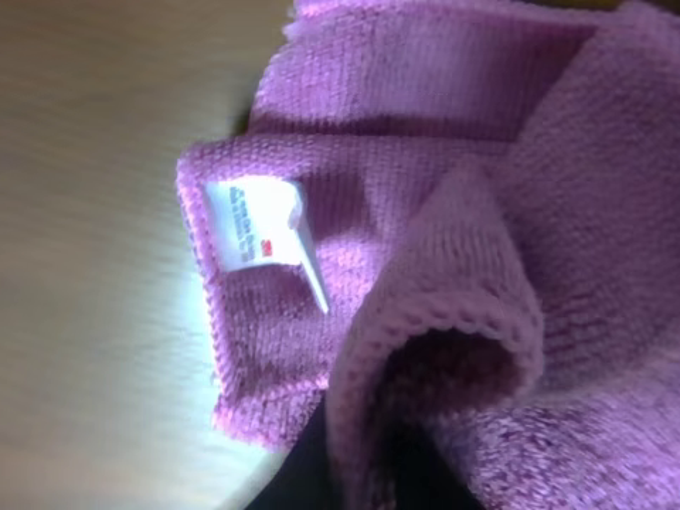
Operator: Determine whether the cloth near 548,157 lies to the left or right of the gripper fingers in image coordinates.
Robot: right
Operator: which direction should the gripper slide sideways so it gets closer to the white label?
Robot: left
